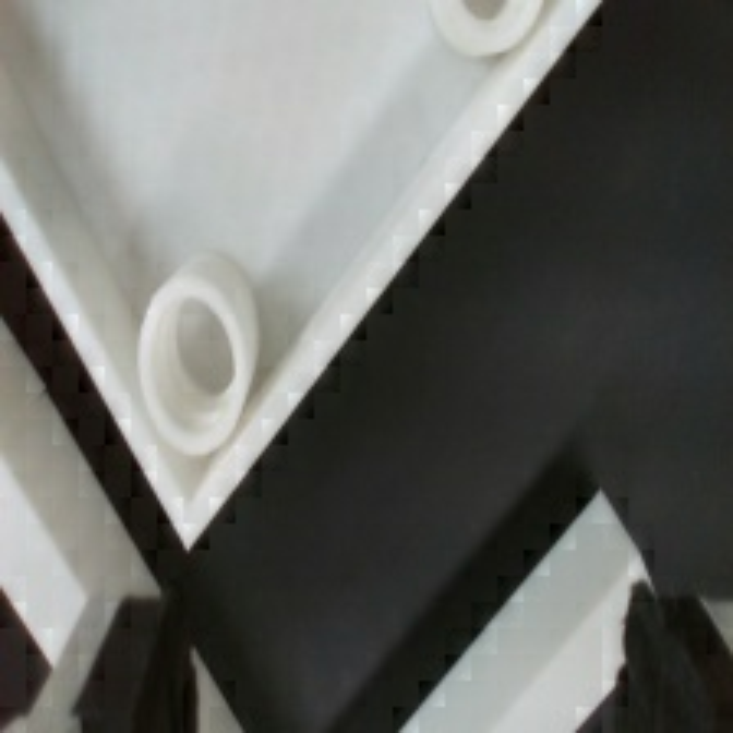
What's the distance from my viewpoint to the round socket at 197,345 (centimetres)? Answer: 18.8 centimetres.
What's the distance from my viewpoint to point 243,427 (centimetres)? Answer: 17.0 centimetres.
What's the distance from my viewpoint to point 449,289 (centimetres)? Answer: 19.0 centimetres.
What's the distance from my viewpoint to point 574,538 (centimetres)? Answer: 19.9 centimetres.
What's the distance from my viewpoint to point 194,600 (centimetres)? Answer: 20.4 centimetres.
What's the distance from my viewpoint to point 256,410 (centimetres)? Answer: 17.0 centimetres.
